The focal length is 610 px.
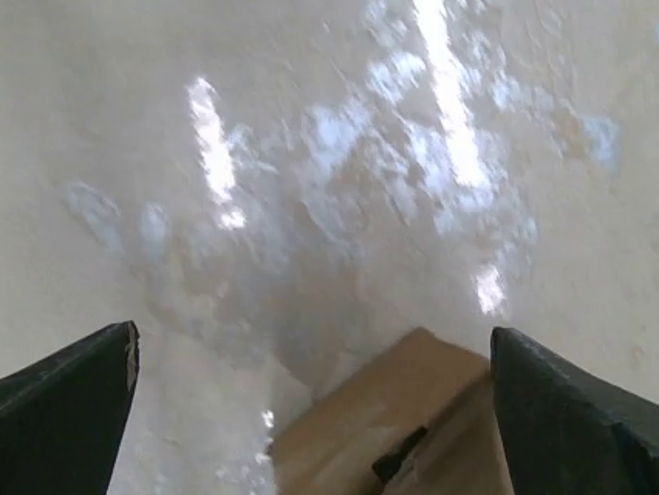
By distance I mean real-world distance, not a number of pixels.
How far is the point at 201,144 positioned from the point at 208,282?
49 millimetres

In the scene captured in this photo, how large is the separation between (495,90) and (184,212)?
4.80 inches

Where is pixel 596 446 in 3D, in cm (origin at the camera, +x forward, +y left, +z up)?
(8.8, -3.9, -2.9)

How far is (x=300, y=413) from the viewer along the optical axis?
0.736 feet

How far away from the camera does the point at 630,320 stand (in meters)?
0.232

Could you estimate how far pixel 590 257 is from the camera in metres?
0.228

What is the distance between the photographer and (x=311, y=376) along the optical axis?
22.4cm

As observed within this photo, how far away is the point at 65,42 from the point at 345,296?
132mm

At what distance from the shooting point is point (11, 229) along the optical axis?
21.2 cm

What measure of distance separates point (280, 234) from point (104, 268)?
0.063 metres

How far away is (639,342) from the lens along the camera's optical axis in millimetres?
232

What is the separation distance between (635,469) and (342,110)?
0.165m

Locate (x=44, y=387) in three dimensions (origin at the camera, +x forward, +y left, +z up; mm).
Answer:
(103, 49, -24)

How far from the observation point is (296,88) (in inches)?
8.48

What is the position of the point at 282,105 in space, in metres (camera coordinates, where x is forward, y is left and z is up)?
(0.215, 0.017, 0.051)

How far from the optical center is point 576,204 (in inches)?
8.91

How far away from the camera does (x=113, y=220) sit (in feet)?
0.702

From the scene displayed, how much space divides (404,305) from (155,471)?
0.110 m
